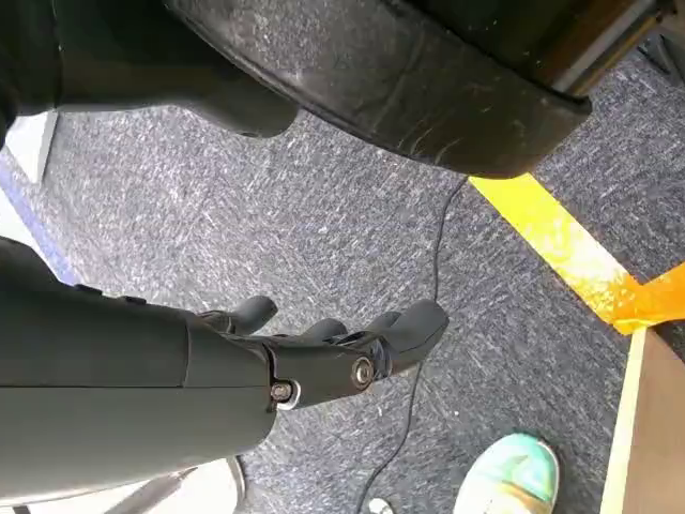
Question: Between the spot at pixel column 656, row 354 and the spot at pixel column 496, row 349, what's the distance? Measure in centimeters.
Answer: 22.7

Question: Compare the depth of the spot at pixel column 424, row 226 and the spot at pixel column 635, row 135. Which is farther?
Answer: spot at pixel column 424, row 226

Question: The spot at pixel column 454, row 389 is how far from the spot at pixel column 483, row 386? Measure in centimeters.
Answer: 5.2

Question: How far is the spot at pixel column 483, row 386 from where the picture was taken? Measure in centimeters.
Answer: 76.9

Question: Is the spot at pixel column 518, row 457 nearer the camera than the spot at pixel column 656, row 354 is?
Answer: No

Question: I'd like the distance from the camera to the spot at pixel column 496, row 349. Measure in centimeters.
Answer: 74.0

